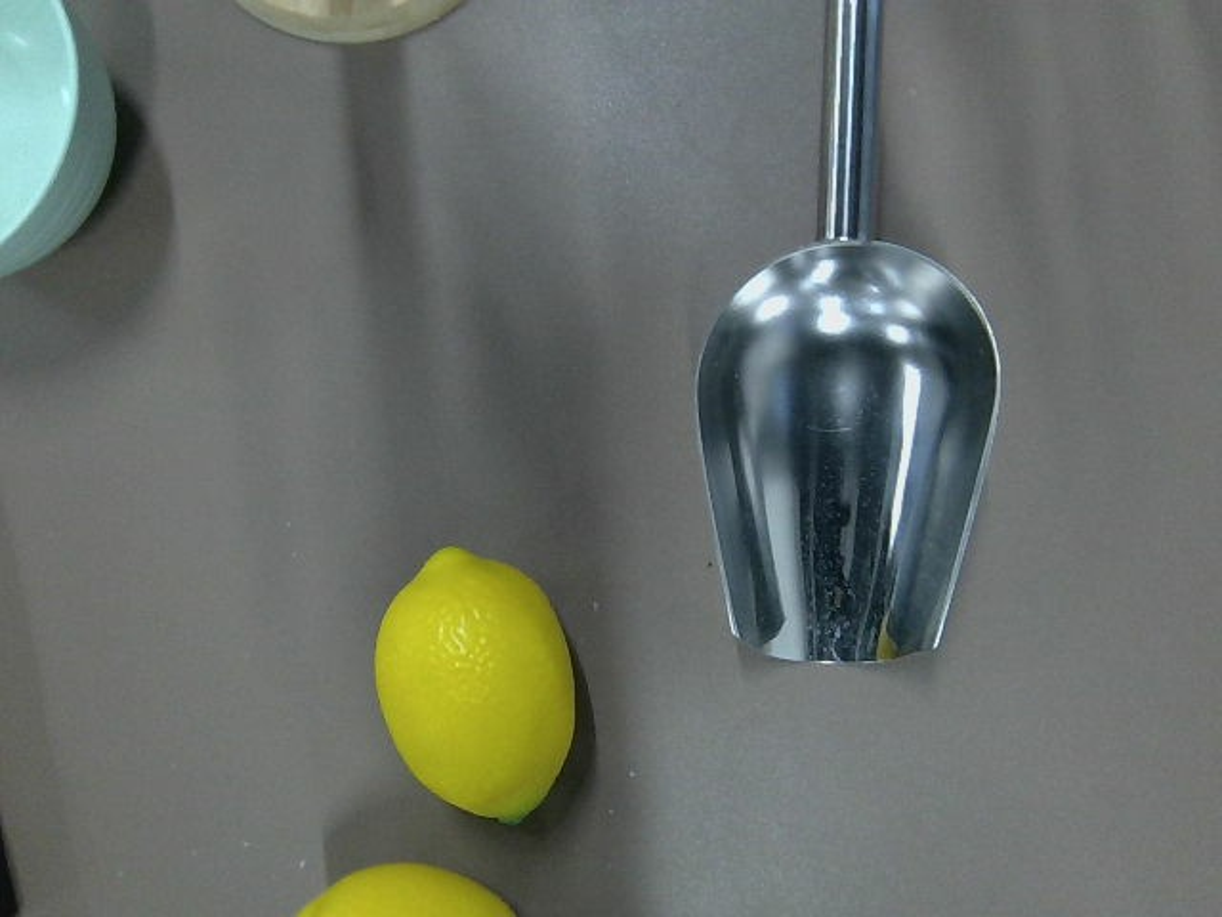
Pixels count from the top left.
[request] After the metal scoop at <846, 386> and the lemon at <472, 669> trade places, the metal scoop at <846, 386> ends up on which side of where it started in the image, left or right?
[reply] left
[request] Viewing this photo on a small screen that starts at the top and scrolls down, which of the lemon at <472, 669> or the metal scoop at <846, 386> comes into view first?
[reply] the metal scoop
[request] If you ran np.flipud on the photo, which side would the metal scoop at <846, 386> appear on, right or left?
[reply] right
